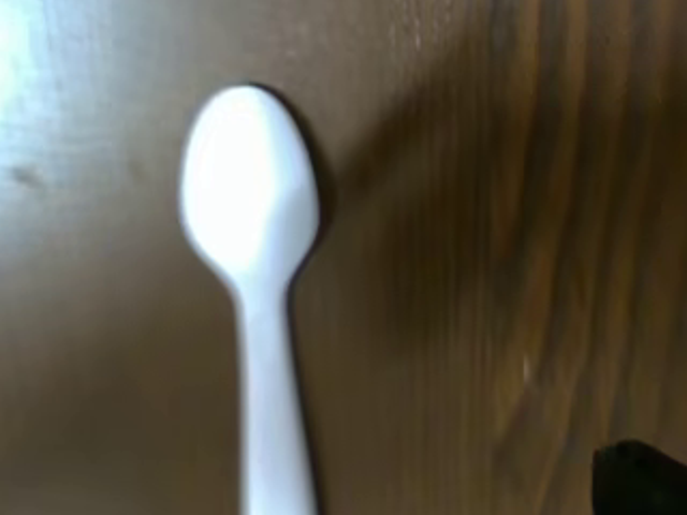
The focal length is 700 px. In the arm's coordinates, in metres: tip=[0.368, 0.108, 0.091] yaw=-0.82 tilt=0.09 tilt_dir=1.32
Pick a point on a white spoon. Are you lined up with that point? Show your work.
White spoon: at (252, 213)
Where the gripper would land: (269, 225)
Error right in the picture ≈ -0.004 m
Error up in the picture ≈ 0.003 m
Picture right, in the arm's axes = (cos(yaw), sin(yaw)) = (cos(-0.82), sin(-0.82)) = (0.682, -0.731)
Picture up, in the arm's axes = (-sin(yaw), cos(yaw)) = (0.731, 0.682)
Move = error right · picture right + error up · picture up = -0.004 · (0.682, -0.731) + 0.003 · (0.731, 0.682) = (-0.001, 0.005) m
Goal = tip + move = (0.368, 0.108) + (-0.001, 0.005) = (0.367, 0.113) m
Length of the move = √((-0.001)² + 0.005²) = 0.005 m
Lined up (within 0.02 m)? 0.005 < 0.02, so yes
